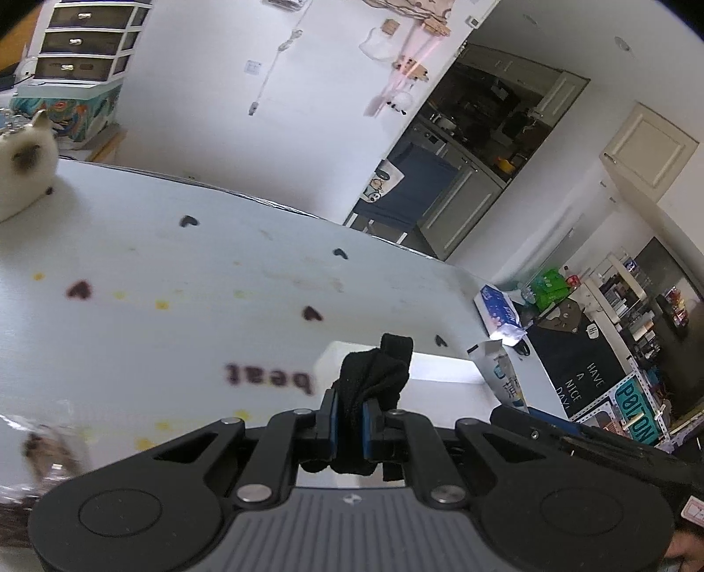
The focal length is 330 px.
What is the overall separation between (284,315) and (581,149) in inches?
80.48

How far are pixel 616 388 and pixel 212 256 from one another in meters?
1.703

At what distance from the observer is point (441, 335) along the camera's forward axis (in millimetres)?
549

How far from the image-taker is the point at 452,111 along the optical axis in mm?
2933

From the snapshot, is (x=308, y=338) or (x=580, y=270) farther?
(x=580, y=270)

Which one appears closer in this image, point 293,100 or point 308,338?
point 308,338

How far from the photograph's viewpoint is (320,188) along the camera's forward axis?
4.478 feet

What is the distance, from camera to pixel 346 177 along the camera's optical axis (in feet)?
4.420

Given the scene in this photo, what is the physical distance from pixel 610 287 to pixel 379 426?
1.882 m

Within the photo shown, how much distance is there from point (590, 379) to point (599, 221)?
1135mm

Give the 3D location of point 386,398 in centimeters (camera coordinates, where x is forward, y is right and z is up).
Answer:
(14.0, 1.5, -3.4)

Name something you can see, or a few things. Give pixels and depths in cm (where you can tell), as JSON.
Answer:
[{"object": "bunched black sock", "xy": [374, 378], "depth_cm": 14.5}, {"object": "crumpled wrapper", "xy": [44, 448]}, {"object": "white box", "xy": [440, 367], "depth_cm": 43.2}, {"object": "table", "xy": [175, 263], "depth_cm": 35.6}]

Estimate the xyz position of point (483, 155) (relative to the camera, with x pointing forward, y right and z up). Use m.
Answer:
(2.456, 1.164, 1.463)

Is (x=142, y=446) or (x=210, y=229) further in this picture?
(x=210, y=229)

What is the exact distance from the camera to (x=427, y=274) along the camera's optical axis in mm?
674

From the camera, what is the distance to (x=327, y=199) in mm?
1419

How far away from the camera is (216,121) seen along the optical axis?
39.55 inches

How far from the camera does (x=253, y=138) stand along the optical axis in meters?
1.102
